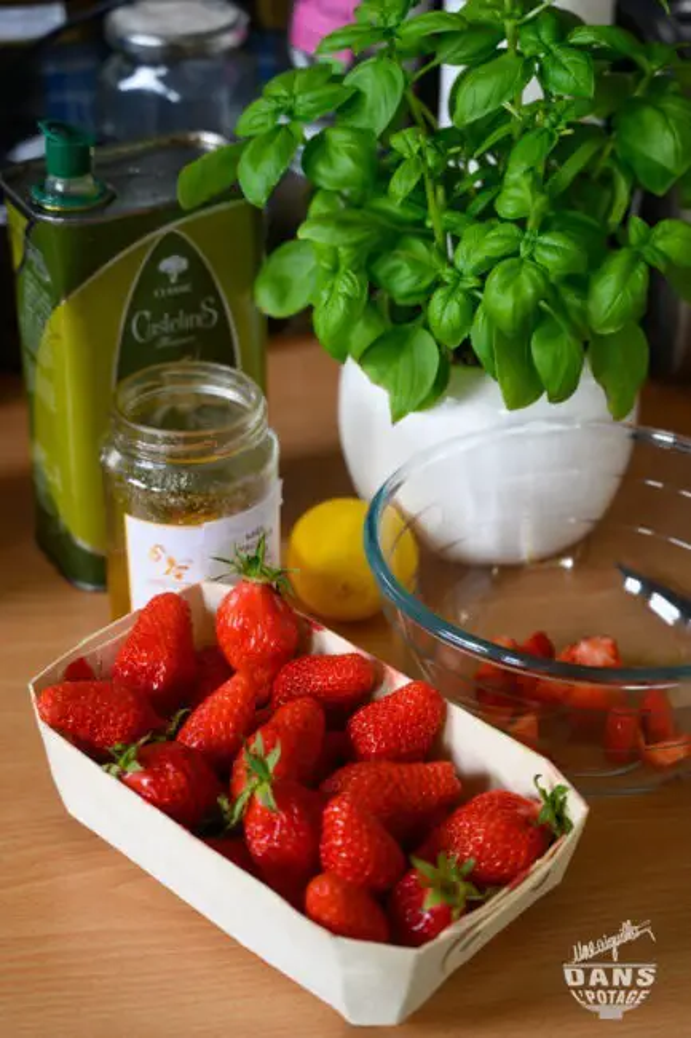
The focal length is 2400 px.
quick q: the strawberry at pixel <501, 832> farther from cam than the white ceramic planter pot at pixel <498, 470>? No.
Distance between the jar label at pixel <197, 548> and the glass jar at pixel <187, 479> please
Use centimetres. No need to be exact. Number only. 3
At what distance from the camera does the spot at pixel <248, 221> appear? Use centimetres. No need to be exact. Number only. 100
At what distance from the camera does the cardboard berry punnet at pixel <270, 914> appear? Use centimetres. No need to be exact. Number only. 81
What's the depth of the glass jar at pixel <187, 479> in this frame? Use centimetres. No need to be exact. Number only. 96
